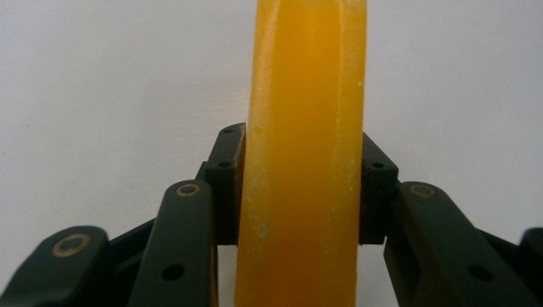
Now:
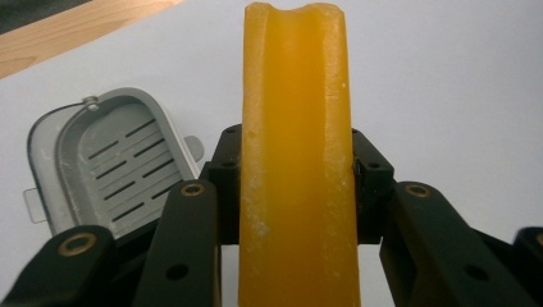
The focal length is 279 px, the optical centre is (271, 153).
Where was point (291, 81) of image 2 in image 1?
moved
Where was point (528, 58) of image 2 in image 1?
out of view
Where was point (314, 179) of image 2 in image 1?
moved
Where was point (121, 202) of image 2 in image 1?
out of view
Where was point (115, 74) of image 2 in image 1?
out of view
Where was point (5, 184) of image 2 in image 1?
out of view
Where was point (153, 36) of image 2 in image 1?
out of view
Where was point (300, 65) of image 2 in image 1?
moved
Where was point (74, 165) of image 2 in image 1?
out of view
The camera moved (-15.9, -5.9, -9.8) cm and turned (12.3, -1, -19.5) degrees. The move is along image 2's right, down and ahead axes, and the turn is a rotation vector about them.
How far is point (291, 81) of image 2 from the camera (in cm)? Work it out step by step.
Match in image 1: it moved, so can't triangulate
Estimated depth: about 8.7 cm
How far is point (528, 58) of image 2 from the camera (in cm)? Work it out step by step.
Match in image 1: out of view, so can't triangulate
Estimated depth: about 29.3 cm
